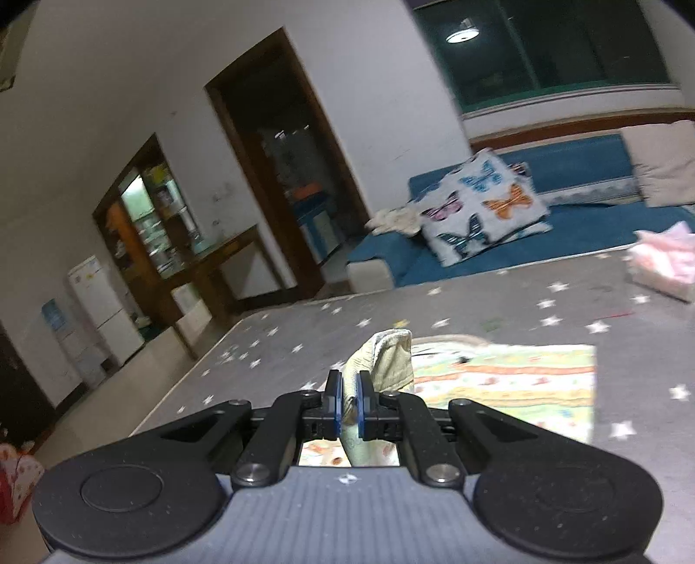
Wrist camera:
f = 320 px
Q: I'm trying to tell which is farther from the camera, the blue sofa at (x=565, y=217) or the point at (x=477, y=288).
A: the blue sofa at (x=565, y=217)
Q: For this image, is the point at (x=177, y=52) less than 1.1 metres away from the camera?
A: no
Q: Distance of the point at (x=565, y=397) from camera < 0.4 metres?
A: yes
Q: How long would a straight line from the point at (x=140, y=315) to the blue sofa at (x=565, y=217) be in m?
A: 5.01 metres
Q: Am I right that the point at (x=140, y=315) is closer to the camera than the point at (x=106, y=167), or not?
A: no
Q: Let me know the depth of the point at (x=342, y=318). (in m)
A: 0.66 metres
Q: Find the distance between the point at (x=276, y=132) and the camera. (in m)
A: 3.64 metres
